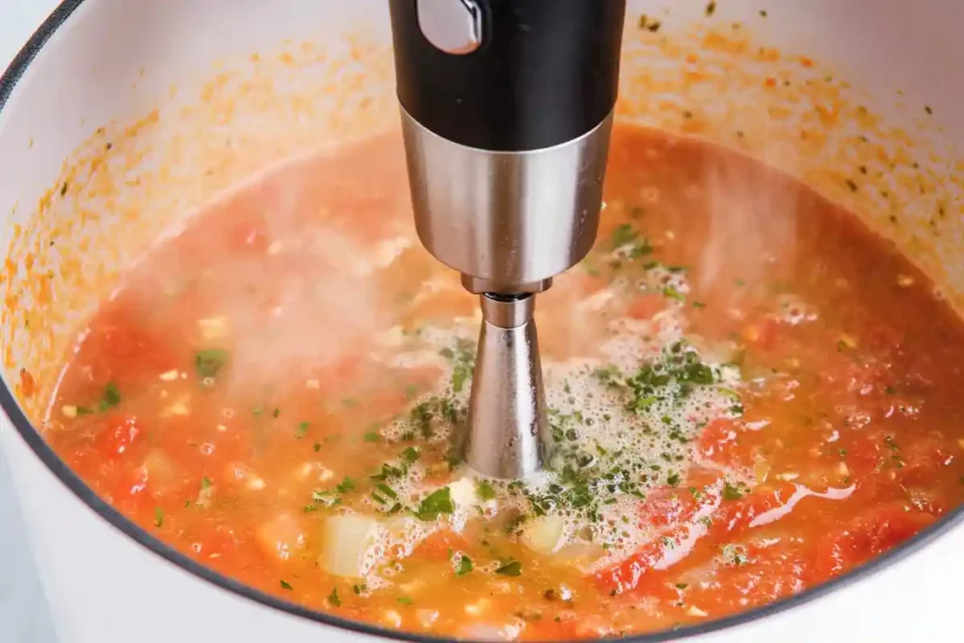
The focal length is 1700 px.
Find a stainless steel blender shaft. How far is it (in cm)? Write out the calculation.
Location: (507, 393)
Edges: (507, 296), (507, 477)
Span in pixels = 477 - 296 = 181 px
Actual span ≈ 5.4 cm
Depth = focal length × actual span / span in pixels = 1700 × 5.4 / 181 = 50.7 cm
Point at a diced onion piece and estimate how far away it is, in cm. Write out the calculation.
Location: (346, 544)
Edges: (334, 574), (358, 516)
Span in pixels = √((358 - 334)² + (574 - 516)²) = 63 px
Actual span ≈ 1.9 cm
Depth = focal length × actual span / span in pixels = 1700 × 1.9 / 63 = 51.3 cm
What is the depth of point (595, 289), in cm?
61.0
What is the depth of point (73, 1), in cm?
48.6
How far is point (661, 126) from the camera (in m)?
0.677
